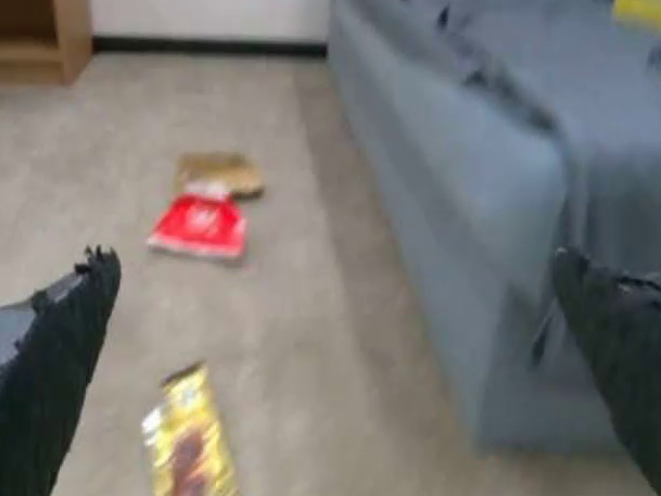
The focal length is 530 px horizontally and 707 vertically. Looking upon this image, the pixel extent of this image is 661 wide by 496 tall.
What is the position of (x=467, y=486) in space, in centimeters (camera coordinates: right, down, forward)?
(15.4, 20.4, 60.3)

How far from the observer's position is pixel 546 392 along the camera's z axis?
605mm

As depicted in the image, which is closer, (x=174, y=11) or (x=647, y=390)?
(x=647, y=390)

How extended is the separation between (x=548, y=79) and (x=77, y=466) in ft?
1.994

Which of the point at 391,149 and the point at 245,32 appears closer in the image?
the point at 391,149

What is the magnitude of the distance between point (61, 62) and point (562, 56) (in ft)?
4.540

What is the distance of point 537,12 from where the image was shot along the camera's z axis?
887 mm

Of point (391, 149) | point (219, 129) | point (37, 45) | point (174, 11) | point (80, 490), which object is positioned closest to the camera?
point (80, 490)

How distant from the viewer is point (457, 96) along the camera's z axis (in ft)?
2.151

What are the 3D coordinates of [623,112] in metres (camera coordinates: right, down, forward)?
(0.275, -0.096, 0.520)

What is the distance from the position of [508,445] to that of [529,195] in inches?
10.11

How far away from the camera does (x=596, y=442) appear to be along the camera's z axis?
651 millimetres

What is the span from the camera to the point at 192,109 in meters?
1.462

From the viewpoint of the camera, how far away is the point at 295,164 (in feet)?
4.038

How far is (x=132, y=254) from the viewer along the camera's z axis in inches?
35.14

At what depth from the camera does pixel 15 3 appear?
1.690 metres

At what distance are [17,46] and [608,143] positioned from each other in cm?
166.0

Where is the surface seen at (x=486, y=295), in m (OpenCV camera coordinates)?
(0.170, 0.040, 0.591)

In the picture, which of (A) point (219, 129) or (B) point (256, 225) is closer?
(B) point (256, 225)

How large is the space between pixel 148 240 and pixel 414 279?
0.454 meters

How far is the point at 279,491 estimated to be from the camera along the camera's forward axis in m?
0.573

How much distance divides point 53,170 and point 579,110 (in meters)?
1.021

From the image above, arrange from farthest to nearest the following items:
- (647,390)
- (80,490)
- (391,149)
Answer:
1. (391,149)
2. (80,490)
3. (647,390)
